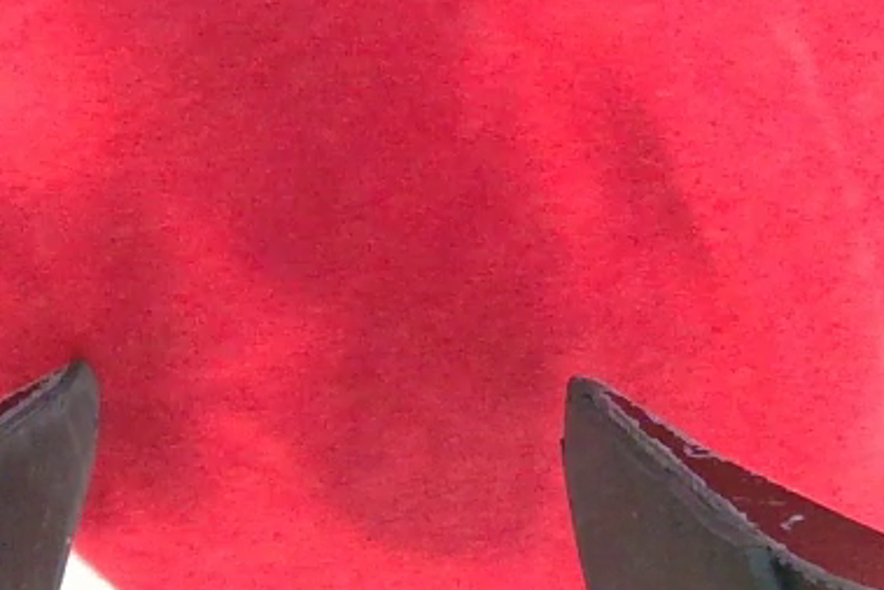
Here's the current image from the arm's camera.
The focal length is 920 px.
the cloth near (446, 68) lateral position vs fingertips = Right by 18 millimetres.
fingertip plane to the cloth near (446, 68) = 32 millimetres.
